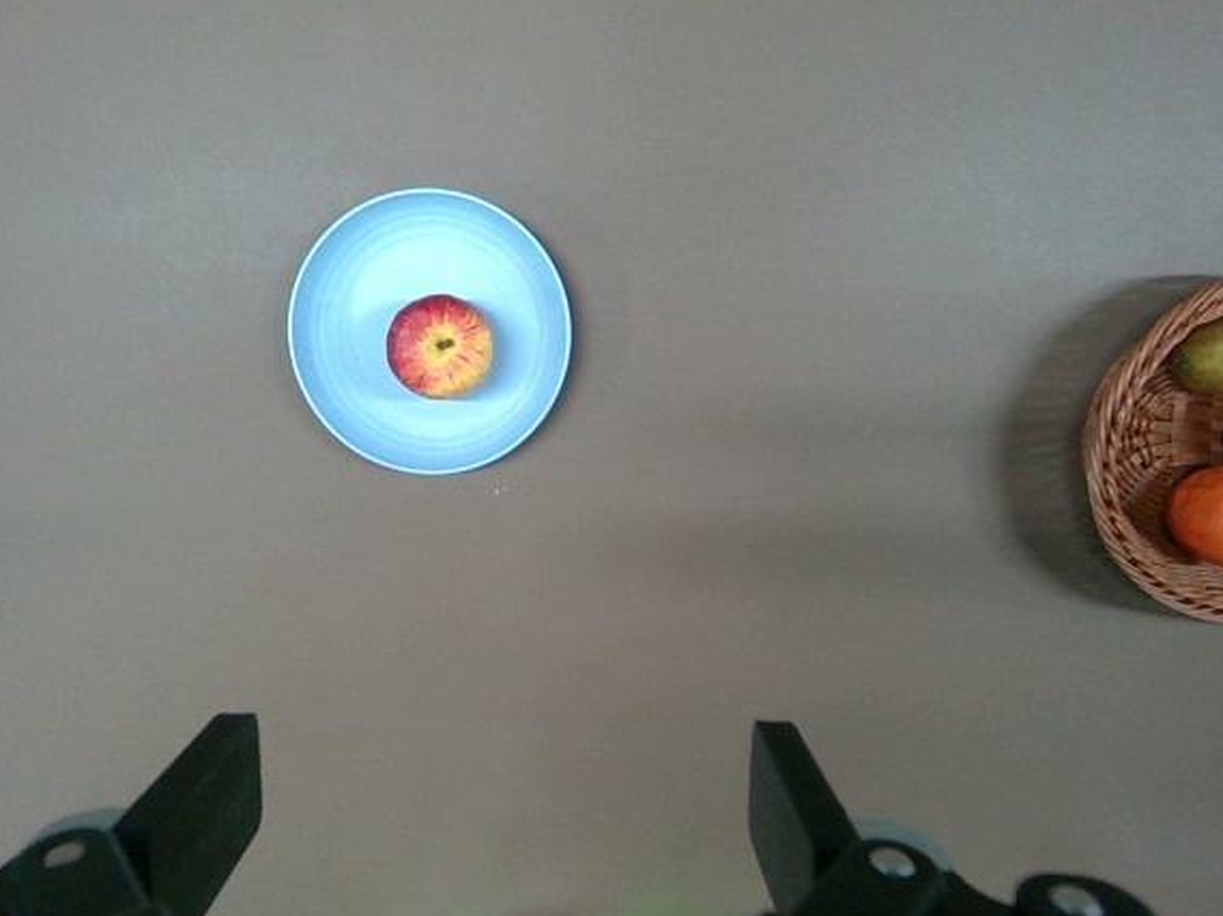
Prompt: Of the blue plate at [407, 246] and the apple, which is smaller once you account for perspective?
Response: apple

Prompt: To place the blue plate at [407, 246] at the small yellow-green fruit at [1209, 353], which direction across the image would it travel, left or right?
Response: right

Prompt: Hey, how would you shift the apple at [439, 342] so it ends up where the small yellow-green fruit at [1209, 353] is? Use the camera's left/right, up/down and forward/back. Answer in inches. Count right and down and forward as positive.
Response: [19.6, 0.3, -0.5]

